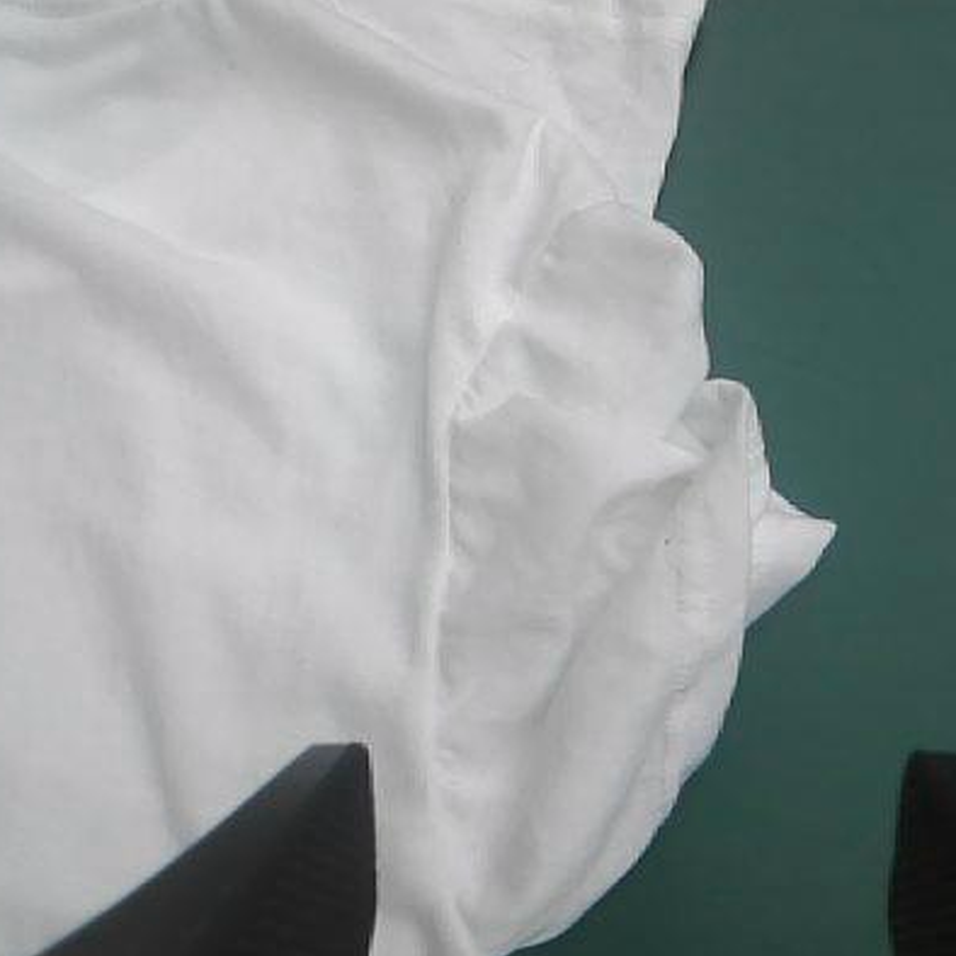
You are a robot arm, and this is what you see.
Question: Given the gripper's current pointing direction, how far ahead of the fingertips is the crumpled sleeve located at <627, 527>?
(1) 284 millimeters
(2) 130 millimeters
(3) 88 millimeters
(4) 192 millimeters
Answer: 4

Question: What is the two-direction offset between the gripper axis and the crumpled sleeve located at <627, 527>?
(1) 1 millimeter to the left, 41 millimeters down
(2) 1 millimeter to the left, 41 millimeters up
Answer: 1

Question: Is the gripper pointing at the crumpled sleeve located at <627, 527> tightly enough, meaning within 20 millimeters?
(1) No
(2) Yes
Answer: 1

